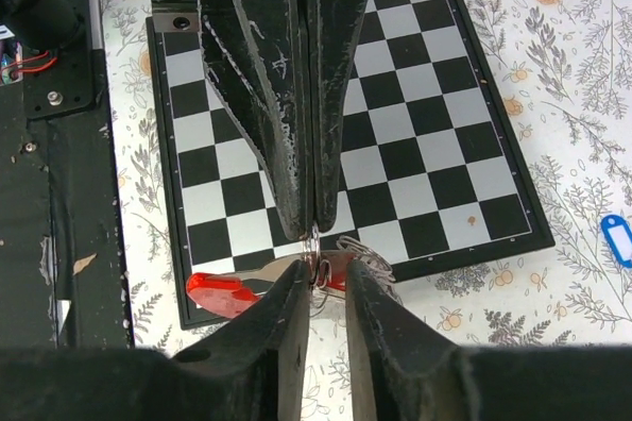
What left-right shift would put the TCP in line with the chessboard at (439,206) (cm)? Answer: Right by 9.5 centimetres
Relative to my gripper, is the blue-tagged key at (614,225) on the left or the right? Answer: Right
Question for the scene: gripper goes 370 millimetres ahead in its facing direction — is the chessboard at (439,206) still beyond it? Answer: No
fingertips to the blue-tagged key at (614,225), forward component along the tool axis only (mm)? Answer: About 167 millimetres
